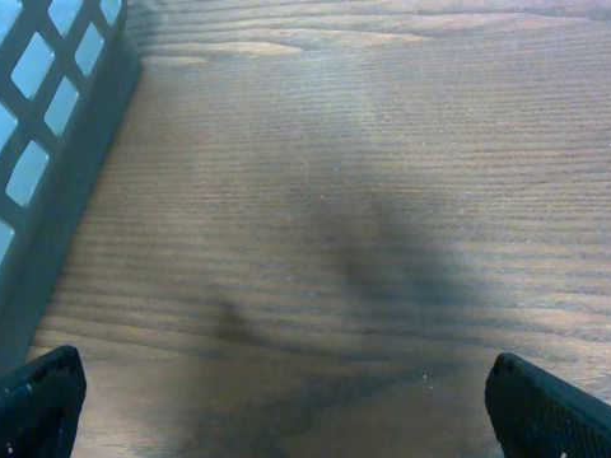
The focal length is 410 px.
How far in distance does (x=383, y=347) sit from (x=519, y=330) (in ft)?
0.173

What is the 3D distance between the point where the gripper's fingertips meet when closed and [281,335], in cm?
7.8

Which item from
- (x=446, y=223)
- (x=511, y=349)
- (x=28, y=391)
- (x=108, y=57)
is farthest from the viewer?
(x=108, y=57)

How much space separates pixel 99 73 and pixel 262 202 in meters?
0.106

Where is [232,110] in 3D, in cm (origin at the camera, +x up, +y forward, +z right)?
(6.8, 23.3, -4.2)

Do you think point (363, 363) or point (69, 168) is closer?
point (363, 363)

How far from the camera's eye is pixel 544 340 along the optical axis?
161 mm

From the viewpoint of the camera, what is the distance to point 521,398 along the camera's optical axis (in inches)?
3.30

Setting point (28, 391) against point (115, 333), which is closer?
point (28, 391)

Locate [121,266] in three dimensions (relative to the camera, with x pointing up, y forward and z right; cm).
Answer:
(-1.8, 19.5, -8.9)

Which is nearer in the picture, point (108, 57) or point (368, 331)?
point (368, 331)

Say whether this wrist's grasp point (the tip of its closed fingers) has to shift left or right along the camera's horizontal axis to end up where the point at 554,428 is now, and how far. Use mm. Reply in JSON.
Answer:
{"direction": "right", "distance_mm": 50}

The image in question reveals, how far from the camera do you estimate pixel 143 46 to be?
0.269m

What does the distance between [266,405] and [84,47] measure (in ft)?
0.590

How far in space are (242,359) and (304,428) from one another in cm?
3.6

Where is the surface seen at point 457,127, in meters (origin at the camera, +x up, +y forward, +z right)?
(0.051, 0.211, 0.076)

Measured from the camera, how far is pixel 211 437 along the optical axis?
157 mm

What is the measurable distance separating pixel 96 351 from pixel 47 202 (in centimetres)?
7.0

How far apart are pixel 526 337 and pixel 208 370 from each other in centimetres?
12.6

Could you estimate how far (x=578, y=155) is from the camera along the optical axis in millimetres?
196

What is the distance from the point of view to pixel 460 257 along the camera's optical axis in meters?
0.180

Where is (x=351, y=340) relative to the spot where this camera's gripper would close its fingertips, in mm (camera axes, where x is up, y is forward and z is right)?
(-11, 73, 25)

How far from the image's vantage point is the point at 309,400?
0.523ft

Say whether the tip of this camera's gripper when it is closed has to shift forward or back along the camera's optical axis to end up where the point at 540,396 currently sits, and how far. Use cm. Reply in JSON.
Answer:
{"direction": "back", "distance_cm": 1.7}

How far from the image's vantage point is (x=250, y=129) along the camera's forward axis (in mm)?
225

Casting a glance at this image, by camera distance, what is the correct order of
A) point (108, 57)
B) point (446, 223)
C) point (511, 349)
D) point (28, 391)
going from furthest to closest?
point (108, 57) → point (446, 223) → point (511, 349) → point (28, 391)

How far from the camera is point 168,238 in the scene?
199 mm
